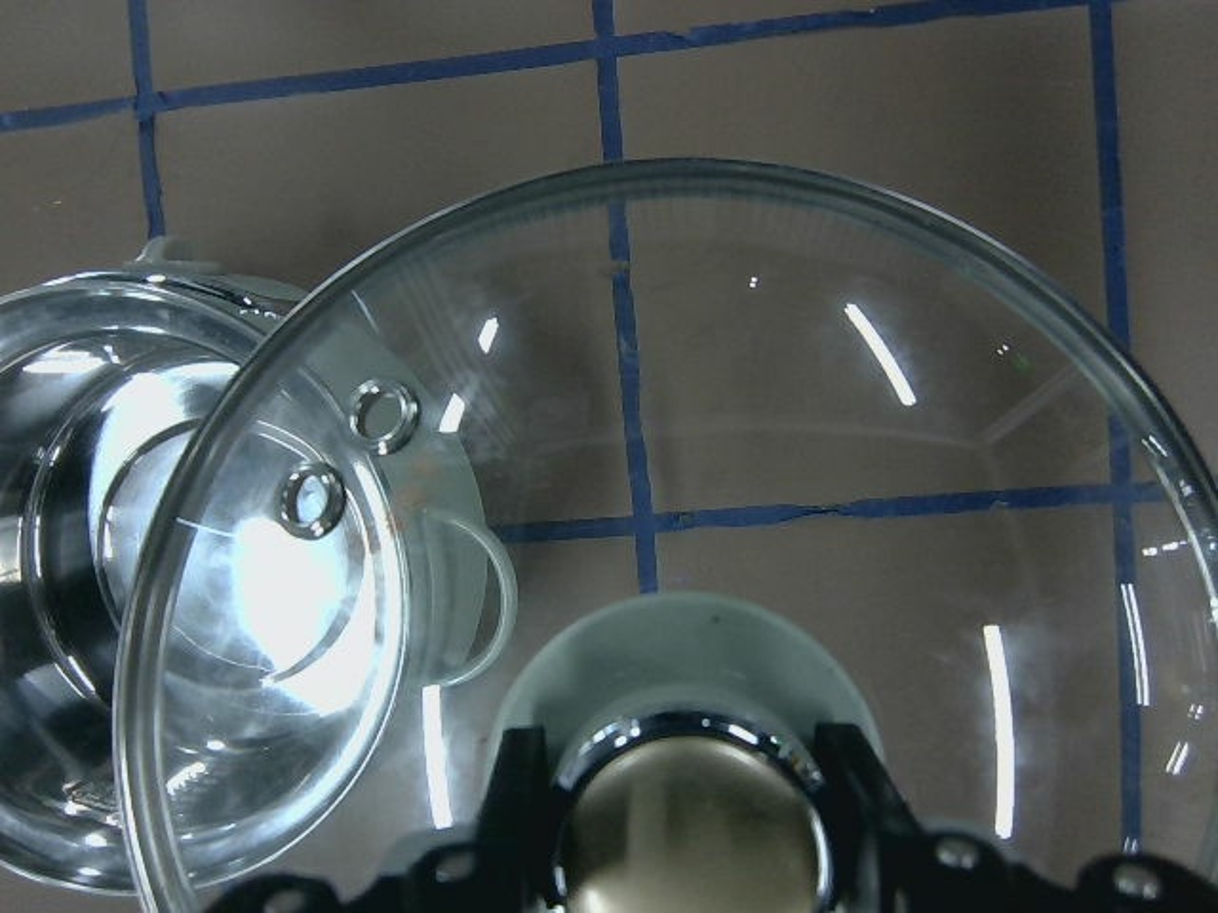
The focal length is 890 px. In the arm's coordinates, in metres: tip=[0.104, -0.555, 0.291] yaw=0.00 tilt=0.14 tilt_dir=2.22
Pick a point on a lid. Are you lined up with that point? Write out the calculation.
Lid: at (764, 398)
Where the gripper would land: (678, 774)
Offset right in the image ≈ 0.040 m
Offset up in the image ≈ 0.085 m
Image right, in the arm's axes = (cos(yaw), sin(yaw)) = (cos(0.00), sin(0.00)) = (1.000, 0.000)
Image up, in the arm's axes = (-sin(yaw), cos(yaw)) = (0.000, 1.000)
Move = offset right * image right + offset up * image up = 0.040 * (1.000, 0.000) + 0.085 * (0.000, 1.000) = (0.040, 0.085) m
Target = tip + move = (0.104, -0.555) + (0.040, 0.085) = (0.144, -0.470) m
Length of the move = sqrt(0.040^2 + 0.085^2) = 0.094 m
Lined up (within 0.02 m)? 0.094 >= 0.02, so no
